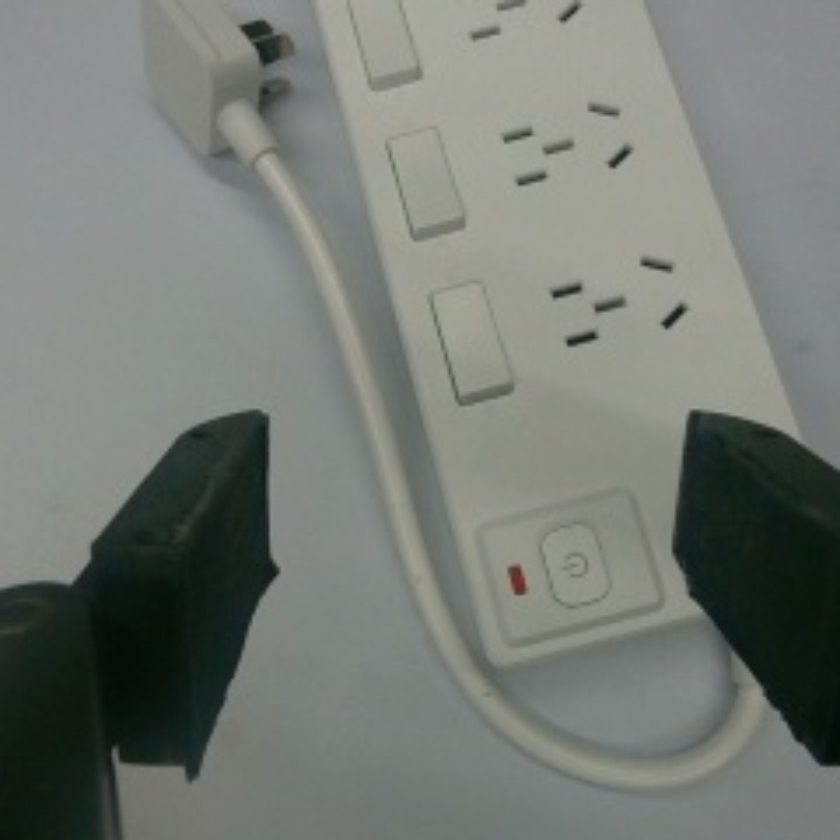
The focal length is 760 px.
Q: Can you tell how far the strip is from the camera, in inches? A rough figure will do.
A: 7 inches
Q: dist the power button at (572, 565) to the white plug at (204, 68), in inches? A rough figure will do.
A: 6 inches
